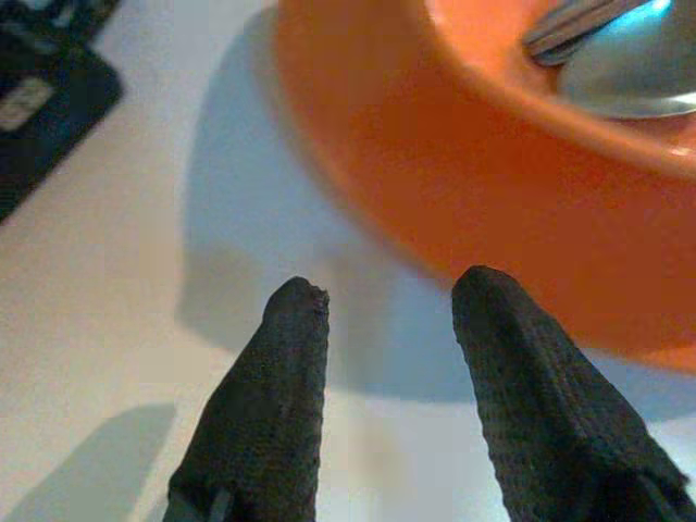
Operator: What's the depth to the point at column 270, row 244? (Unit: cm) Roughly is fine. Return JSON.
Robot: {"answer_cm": 16}
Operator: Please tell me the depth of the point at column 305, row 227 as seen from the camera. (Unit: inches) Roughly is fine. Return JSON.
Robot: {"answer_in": 6}
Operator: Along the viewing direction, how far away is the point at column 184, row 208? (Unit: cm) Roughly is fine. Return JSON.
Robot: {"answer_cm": 17}
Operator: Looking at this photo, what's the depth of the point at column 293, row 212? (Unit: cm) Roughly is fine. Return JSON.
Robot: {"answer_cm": 16}
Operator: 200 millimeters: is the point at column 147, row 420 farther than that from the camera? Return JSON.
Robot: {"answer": false}
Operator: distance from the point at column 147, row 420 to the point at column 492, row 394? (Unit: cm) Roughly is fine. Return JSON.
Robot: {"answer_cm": 11}
